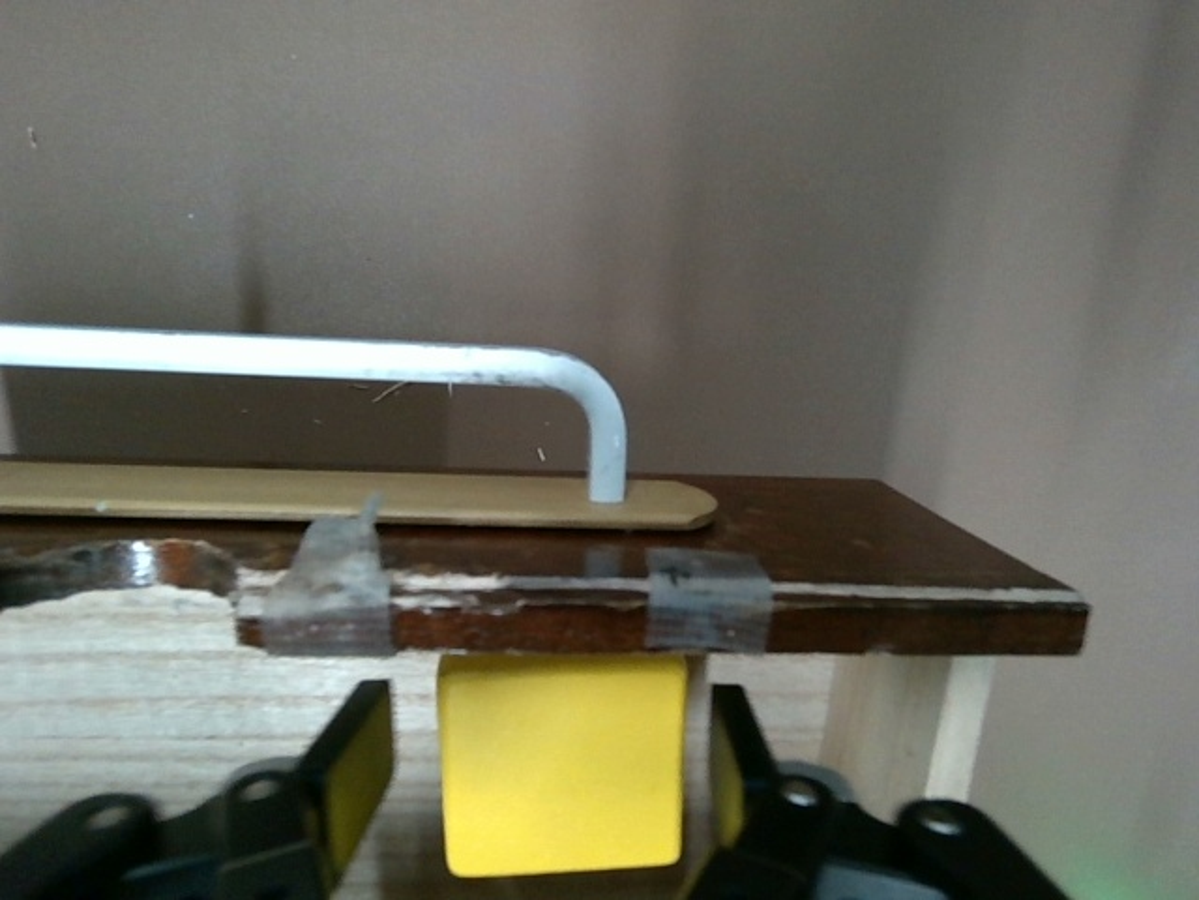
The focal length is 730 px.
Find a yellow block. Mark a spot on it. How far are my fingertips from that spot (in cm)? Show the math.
Where the fingertips would meet: at (556, 717), depth ≈ 16.4 cm
Yellow block: at (559, 745), depth ≈ 14.4 cm
Forward = object depth − fingertip depth = 14.4 − 16.4 = -2.0 cm
Right of the fingertips ≈ 0.2 cm
Down from the fingertips ≈ -0.1 cm
Straight-line distance = √(forward² + right² + down²) = √((-2.0)² + 0.2² + (-0.1)²) = 2.0 cm
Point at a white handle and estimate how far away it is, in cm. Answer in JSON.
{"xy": [27, 345], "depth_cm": 13.8}
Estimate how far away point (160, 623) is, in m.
0.19
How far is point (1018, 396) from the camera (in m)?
0.32
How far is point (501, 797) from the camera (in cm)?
14.6
